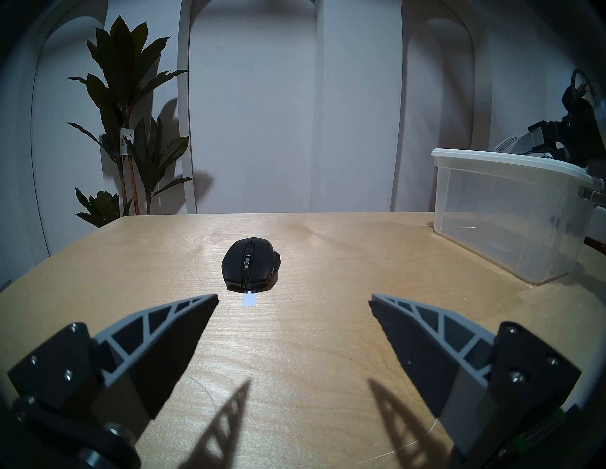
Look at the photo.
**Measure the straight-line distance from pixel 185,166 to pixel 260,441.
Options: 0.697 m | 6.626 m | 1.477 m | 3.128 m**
1.477 m

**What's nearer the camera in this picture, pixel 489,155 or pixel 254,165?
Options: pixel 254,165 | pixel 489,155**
pixel 489,155

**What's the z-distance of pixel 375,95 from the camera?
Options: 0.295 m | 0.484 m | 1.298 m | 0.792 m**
1.298 m

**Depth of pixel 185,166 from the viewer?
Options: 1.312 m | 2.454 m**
1.312 m

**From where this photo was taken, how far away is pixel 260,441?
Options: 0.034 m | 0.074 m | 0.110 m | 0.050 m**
0.110 m

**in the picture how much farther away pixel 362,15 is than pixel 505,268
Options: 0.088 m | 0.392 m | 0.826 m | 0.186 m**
0.826 m

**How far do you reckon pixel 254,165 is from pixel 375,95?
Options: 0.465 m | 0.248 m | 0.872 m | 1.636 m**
0.872 m

